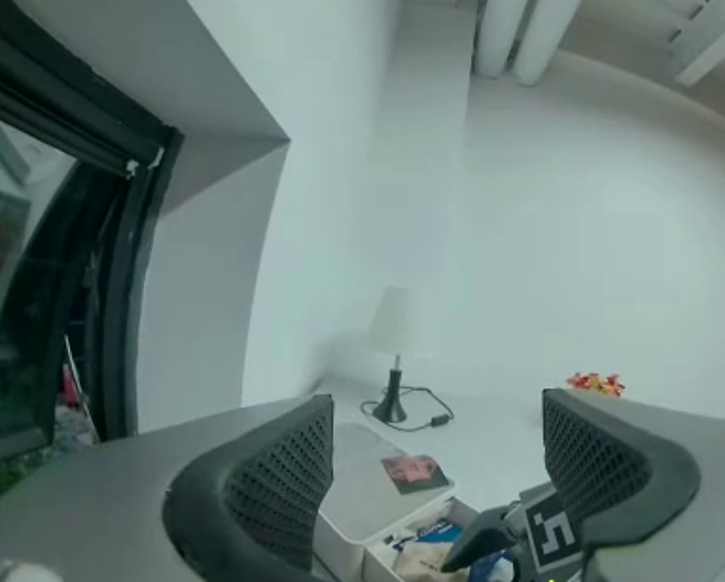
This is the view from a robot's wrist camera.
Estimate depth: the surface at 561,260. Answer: 1068 mm
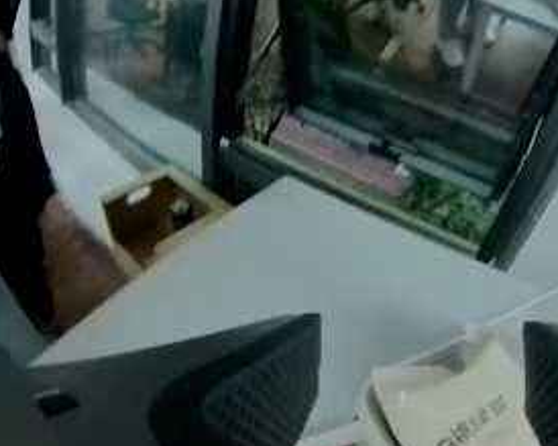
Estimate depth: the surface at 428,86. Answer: 712 mm
